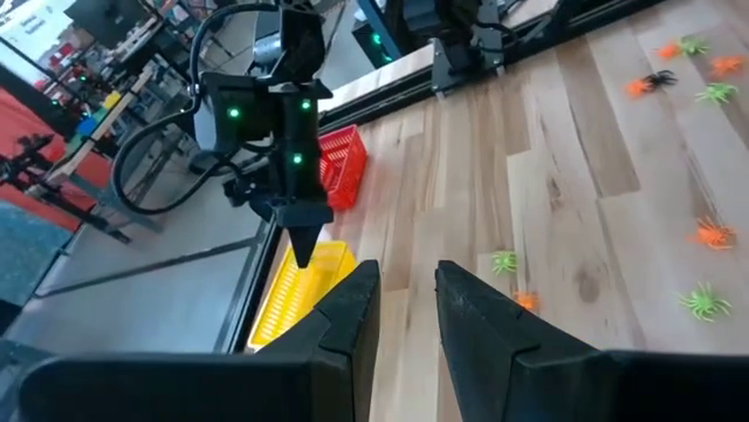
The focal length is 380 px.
gripper move to the light green spider located at <703, 303> (L/R, U/D, F/B) ... right by 25.6 cm, then down by 11.7 cm, then forward by 16.8 cm
tool tip to the orange spider located at <714, 235> along axis ... 20.8 cm
sideways offset of the orange spider located at <714, 235> from fingertips ... right by 28.5 cm
